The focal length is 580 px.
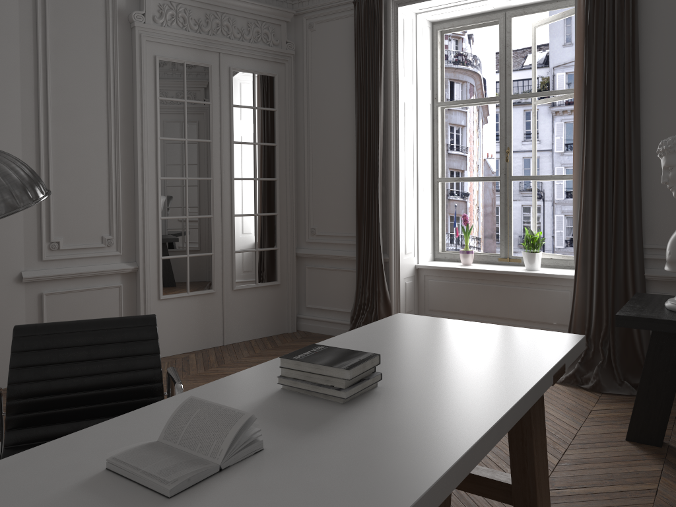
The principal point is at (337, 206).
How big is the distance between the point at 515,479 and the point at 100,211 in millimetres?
3639

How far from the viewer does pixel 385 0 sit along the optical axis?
5.21m

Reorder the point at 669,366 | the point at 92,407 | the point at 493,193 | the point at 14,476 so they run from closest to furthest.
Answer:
the point at 14,476 < the point at 92,407 < the point at 669,366 < the point at 493,193

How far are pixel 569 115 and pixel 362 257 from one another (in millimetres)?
4106

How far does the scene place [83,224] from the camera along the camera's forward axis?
4531 millimetres

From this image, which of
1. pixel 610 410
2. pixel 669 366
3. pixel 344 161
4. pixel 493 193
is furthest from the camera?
pixel 493 193

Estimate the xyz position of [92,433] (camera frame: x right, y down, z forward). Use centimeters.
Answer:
(-64, 59, 151)

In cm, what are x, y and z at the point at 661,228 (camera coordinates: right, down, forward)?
(224, 16, 405)

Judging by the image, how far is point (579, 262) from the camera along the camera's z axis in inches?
168

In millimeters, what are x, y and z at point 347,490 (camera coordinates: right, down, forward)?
(20, 590, 1213)

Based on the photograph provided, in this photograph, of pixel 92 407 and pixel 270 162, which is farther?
pixel 270 162

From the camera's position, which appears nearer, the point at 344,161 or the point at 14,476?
the point at 14,476

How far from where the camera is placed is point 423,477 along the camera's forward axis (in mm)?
1263

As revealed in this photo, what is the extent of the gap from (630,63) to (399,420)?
11.3ft

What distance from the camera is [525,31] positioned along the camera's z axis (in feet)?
26.2

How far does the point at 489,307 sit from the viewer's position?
16.8 ft

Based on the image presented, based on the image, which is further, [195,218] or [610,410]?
[195,218]

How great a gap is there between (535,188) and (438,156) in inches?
38.9

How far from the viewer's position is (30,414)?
1963mm

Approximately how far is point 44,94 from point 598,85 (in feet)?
13.2

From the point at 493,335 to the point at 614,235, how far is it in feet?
6.70

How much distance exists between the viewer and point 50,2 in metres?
4.36

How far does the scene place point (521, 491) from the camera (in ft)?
7.27
